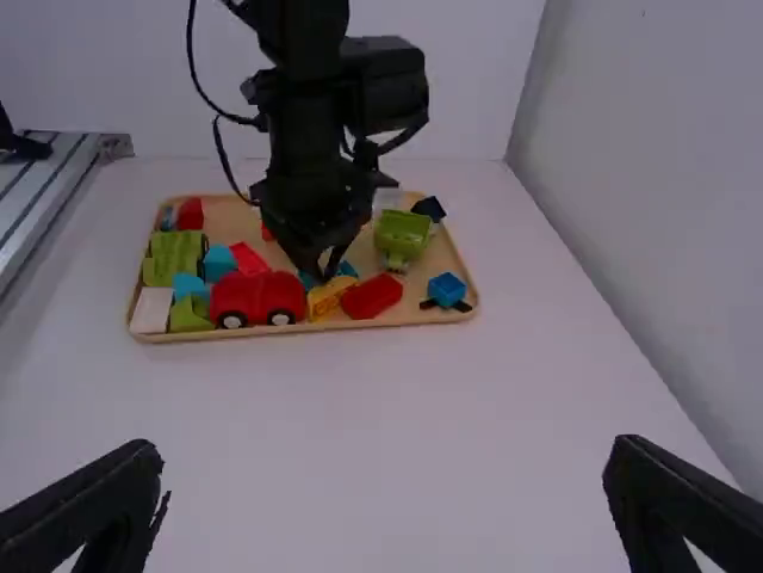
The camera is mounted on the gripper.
Q: Compute the lateral displacement of the red car from the center of the fingertips. Answer in centimetres.
A: left by 11.9 centimetres
Q: How far must the end effector move forward until its tips are level with the red car in centimetres?
A: approximately 35.6 centimetres
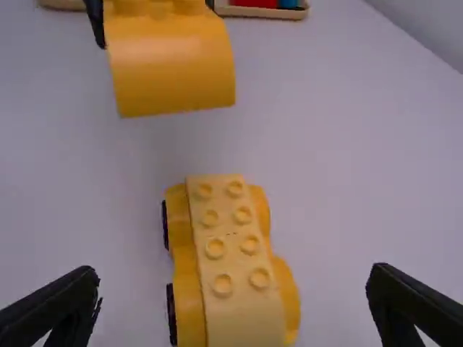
Q: Compute the lateral displacement of the yellow block at (169, 48) from the center of the fingertips. Answer in centimetres.
A: left by 1.7 centimetres
Q: How far must the end effector move forward until its tips are level with the yellow block at (169, 48) in centimetres?
A: approximately 1.1 centimetres
